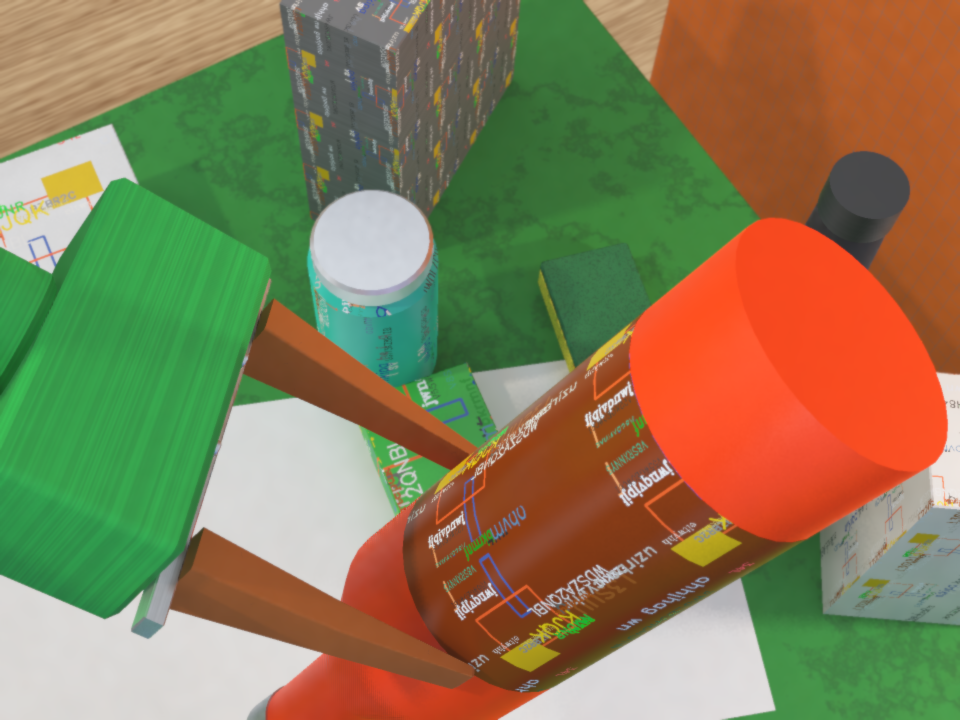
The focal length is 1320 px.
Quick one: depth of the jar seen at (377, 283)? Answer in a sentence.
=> Along the camera's viewing axis, the jar seen at (377, 283) is 654 millimetres out.
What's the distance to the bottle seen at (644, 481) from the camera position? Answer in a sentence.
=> The distance between the lens and the bottle seen at (644, 481) is 340 millimetres.
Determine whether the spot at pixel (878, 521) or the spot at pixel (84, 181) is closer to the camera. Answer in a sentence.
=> Between the spot at pixel (84, 181) and the spot at pixel (878, 521), the nearer to the camera turns out to be the spot at pixel (878, 521).
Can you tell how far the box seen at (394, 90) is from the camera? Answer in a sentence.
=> The range from the camera to the box seen at (394, 90) is 664 millimetres.
